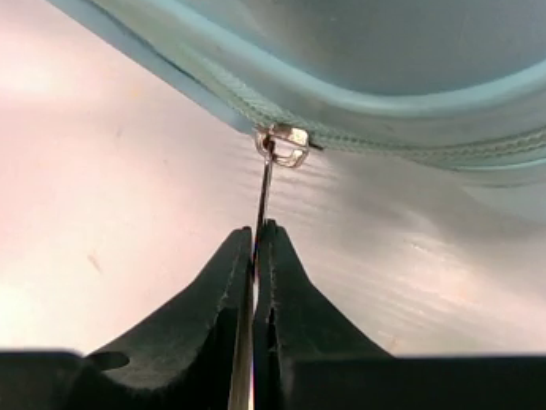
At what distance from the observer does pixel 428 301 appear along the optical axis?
22.0 cm

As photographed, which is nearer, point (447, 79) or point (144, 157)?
point (447, 79)

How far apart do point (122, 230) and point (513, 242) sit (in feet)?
0.564

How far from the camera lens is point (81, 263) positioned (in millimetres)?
300

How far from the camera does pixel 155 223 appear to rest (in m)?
0.283

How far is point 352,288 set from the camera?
0.769ft

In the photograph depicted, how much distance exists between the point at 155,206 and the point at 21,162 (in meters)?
0.100

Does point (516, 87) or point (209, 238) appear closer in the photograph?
point (516, 87)

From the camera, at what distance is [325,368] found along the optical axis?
0.108 ft

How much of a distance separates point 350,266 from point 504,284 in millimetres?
55

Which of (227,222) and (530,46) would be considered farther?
(227,222)

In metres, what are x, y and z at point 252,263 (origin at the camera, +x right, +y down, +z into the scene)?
(-0.004, 0.011, 0.124)

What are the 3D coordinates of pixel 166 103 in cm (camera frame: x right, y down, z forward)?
(-5.1, -4.9, 29.4)

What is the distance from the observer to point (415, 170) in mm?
231

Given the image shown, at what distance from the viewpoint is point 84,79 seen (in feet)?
1.061

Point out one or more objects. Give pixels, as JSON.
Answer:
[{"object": "slider", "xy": [288, 141]}]

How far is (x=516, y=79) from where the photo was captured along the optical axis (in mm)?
123

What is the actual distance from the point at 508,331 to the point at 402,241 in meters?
0.047
